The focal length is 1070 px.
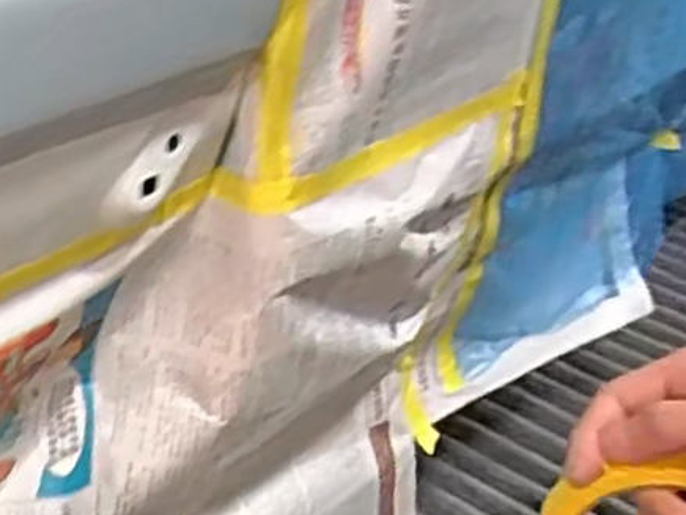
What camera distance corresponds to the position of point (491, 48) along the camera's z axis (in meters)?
0.552

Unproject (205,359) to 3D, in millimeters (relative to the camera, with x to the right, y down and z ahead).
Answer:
(-64, 47, 488)

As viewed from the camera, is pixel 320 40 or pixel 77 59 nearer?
pixel 77 59

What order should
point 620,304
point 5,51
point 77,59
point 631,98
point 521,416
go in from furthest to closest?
point 521,416 > point 620,304 > point 631,98 > point 77,59 > point 5,51

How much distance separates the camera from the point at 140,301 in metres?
0.488

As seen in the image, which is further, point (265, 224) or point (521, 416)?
point (521, 416)

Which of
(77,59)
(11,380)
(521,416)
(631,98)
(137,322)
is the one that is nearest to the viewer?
(77,59)

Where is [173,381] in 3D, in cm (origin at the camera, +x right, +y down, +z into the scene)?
(-8.0, 5.9, 50.0)

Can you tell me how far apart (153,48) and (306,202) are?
0.395 ft

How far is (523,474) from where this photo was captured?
3.270 feet

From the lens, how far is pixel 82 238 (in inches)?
16.06

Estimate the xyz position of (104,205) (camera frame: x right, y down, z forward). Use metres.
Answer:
(-0.092, -0.020, 0.404)

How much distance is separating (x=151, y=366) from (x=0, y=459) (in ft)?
0.272

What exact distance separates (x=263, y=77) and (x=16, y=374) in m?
0.157

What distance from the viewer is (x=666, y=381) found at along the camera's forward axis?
0.481 m

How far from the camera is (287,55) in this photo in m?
0.423

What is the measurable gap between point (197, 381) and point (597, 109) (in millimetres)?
339

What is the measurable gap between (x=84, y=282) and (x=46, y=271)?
0.021 metres

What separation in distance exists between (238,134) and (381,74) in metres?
0.066

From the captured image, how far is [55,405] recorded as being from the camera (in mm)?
491

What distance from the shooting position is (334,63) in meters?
0.446

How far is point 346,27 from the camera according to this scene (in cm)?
44.4

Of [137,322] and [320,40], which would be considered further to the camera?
[137,322]
